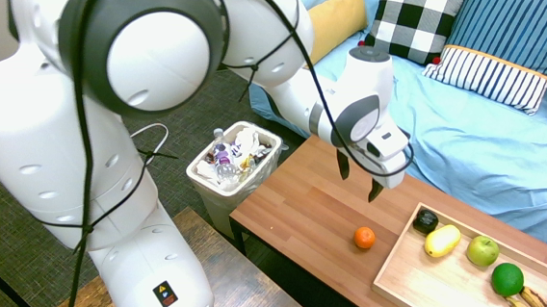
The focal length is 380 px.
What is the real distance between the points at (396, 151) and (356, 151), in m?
0.104
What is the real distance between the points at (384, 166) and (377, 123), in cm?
8.0
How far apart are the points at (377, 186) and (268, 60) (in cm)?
46.8
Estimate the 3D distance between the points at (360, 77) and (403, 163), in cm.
20.2
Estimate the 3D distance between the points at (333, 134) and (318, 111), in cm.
4.6
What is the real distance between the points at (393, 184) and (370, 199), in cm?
11.5
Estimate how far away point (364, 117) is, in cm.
62.0
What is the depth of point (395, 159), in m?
0.715
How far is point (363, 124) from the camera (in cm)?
62.9
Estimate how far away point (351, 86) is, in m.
0.620
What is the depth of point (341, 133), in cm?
61.3
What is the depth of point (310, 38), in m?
0.439
